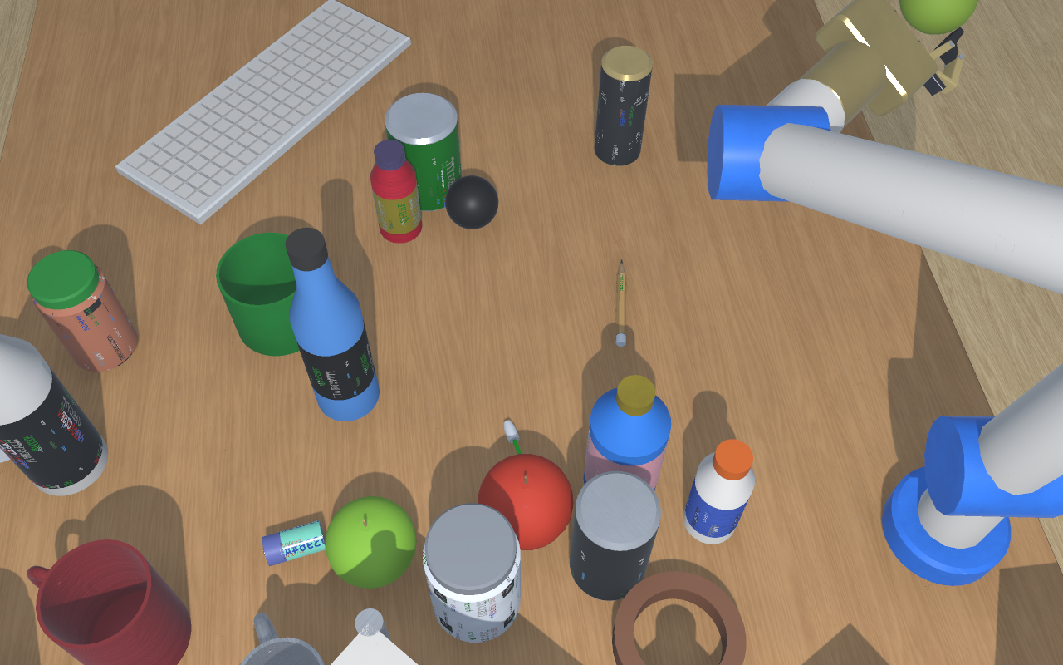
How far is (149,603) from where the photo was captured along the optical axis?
73.9 centimetres

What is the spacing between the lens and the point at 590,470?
0.864m

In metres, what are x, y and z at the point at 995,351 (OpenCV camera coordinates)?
(0.802, 0.032, 1.720)

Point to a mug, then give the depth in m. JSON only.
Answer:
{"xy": [260, 283], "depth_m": 1.014}

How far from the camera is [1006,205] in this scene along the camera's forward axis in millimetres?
596

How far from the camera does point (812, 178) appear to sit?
0.728 m

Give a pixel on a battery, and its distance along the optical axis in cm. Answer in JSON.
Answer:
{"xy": [293, 543], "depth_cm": 84.8}

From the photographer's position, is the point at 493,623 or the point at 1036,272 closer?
the point at 1036,272

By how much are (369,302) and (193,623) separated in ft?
1.154

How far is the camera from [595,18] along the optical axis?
4.164 feet

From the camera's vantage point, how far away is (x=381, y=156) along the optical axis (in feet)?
3.196

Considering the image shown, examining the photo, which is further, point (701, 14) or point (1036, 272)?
point (701, 14)

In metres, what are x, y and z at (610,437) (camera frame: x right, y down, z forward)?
(0.064, 0.085, 0.801)

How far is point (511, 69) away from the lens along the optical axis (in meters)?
1.215

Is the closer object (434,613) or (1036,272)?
(1036,272)

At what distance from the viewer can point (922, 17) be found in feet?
2.988

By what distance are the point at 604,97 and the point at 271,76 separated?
41.0 centimetres

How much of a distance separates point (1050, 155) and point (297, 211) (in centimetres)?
158.2

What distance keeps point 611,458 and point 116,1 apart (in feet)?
3.038
